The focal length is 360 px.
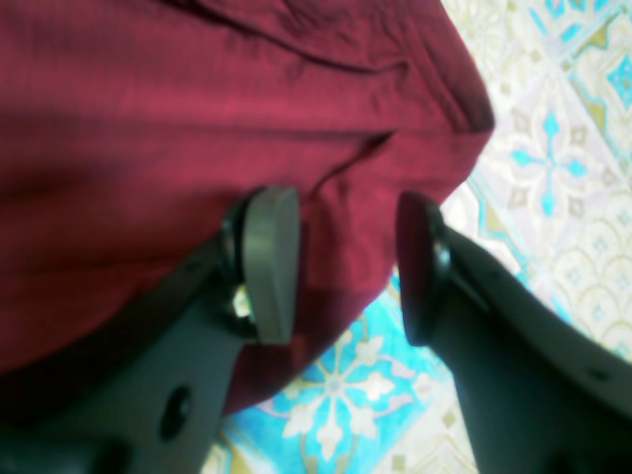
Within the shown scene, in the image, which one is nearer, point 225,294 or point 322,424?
point 225,294

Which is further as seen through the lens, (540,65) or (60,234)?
(540,65)

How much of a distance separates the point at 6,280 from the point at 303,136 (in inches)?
4.79

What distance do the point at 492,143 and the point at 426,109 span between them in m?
0.056

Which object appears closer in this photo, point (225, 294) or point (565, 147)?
point (225, 294)

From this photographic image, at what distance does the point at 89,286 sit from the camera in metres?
0.139

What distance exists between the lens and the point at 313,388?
6.66 inches

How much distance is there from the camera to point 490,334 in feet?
0.220

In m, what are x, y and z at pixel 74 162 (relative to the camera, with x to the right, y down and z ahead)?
(-0.089, -0.028, 0.139)

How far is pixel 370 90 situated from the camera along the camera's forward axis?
168mm

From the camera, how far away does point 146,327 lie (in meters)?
0.067

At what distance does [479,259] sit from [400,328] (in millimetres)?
109

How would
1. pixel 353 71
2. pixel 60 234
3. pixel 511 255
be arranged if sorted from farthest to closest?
1. pixel 511 255
2. pixel 353 71
3. pixel 60 234

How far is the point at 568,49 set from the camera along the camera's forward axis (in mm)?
220

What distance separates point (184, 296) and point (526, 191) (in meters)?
0.203

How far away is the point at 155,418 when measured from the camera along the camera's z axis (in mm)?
65

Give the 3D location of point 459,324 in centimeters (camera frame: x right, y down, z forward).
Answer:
(3.2, 2.0, 7.9)

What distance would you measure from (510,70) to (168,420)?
24.2 cm

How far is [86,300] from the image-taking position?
0.138 m

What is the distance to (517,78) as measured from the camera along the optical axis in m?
0.209

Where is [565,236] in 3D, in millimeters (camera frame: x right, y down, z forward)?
(152, 0, 208)

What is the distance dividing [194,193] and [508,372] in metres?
0.128

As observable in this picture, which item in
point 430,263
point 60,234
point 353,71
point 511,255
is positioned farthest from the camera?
point 511,255
